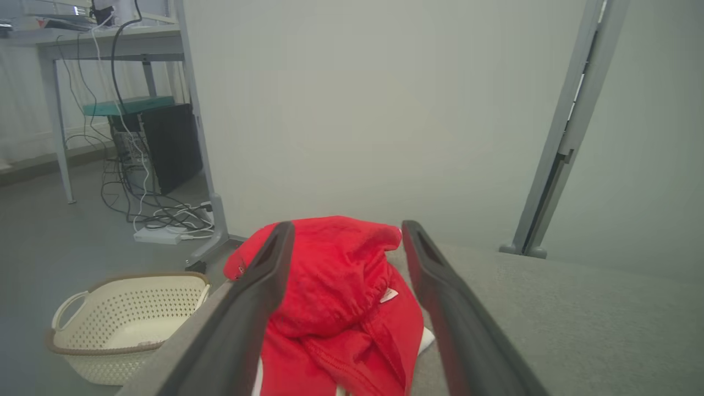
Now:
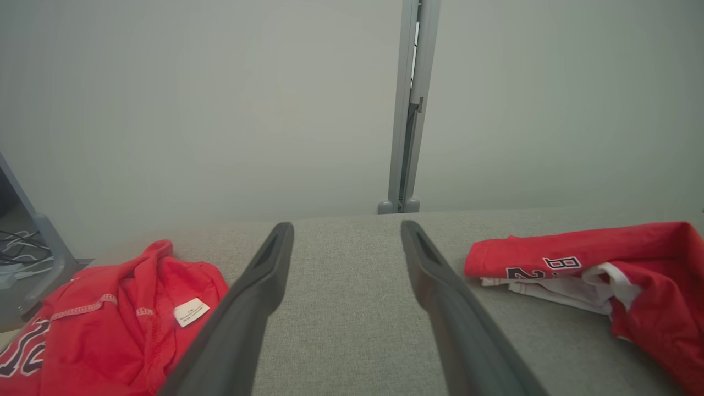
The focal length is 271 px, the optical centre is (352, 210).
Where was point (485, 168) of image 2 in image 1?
[632, 232]
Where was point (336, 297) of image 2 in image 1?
[497, 316]
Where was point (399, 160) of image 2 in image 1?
[533, 206]
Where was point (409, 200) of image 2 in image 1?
[535, 248]
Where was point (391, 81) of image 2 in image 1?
[543, 131]
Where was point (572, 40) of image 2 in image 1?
out of view
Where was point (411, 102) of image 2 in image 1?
[559, 152]
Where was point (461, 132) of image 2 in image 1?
[610, 190]
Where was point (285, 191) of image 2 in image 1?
[412, 215]
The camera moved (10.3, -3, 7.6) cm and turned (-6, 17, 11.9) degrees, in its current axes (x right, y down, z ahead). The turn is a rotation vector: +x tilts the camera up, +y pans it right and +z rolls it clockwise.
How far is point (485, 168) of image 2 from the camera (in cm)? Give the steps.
Same point in image 1: (632, 232)
Lens distortion: too large to triangulate
Estimated depth ≈ 70.0 cm
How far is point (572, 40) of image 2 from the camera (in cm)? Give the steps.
Same point in image 1: out of view, so can't triangulate
Estimated depth ≈ 55.3 cm
